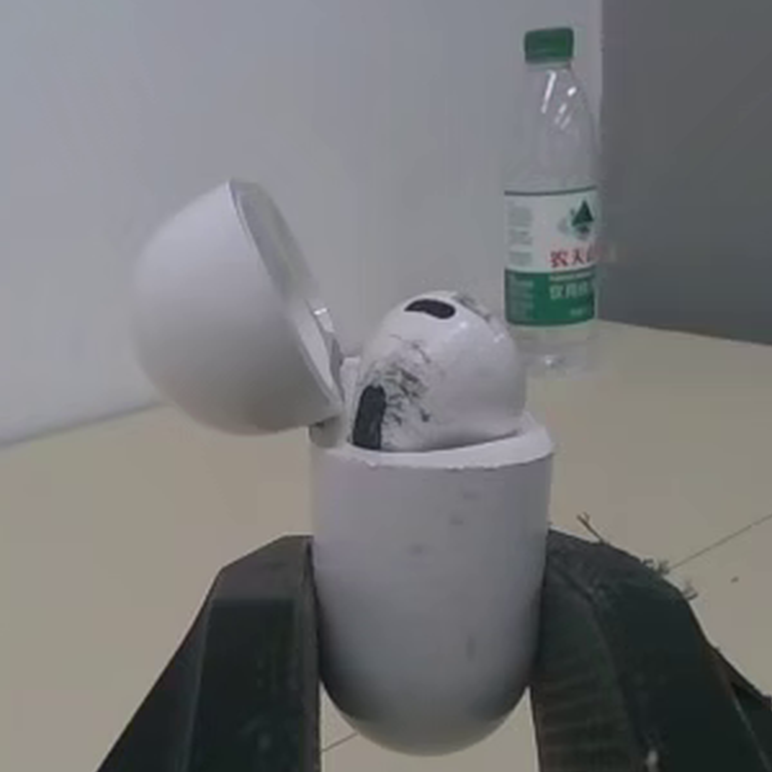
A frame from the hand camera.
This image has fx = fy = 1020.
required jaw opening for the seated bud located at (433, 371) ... 14 millimetres
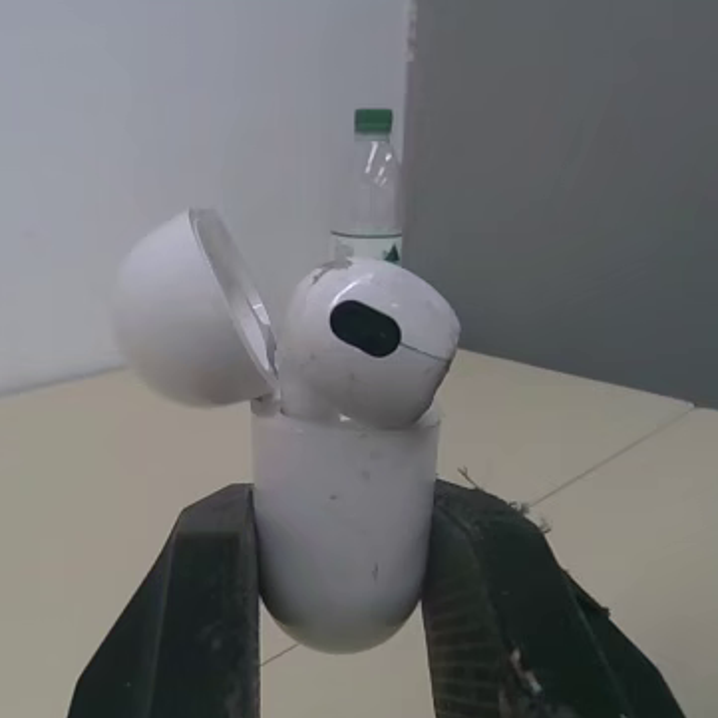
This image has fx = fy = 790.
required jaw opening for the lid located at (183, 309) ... 15 millimetres
